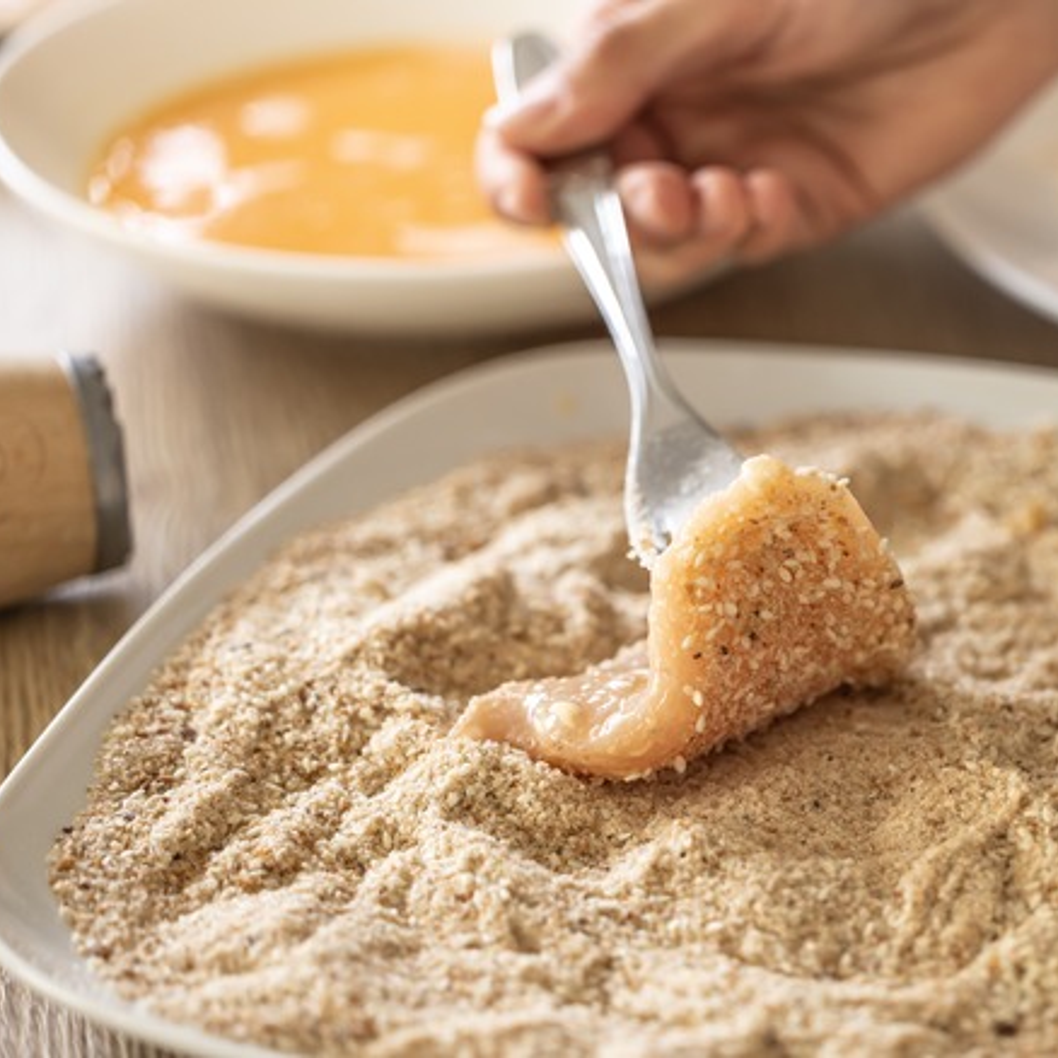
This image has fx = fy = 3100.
(1) I'd like the distance from the camera to the spot at 496,817. (in meters)
Solution: 0.619 metres
(2) Which is more close to camera, the metal fork or the raw chicken piece seen at 725,631?
Solution: The raw chicken piece
(3) How far away from the viewer does the spot at 402,740 sit (meters)?
Solution: 0.635 metres
(4) Guess how far the spot at 148,851 is from the lens. (in meters)
Solution: 0.610 metres
(5) Range to the spot at 10,288 (meters)?
Solution: 0.871 metres
(6) need distance the spot at 496,817 to the raw chicken piece seen at 725,631
(in meters)
Solution: 0.059 metres
(7) How far do you reckon the spot at 148,851 is from the metal fork seen at 612,286 (meters)?
Solution: 0.197 metres
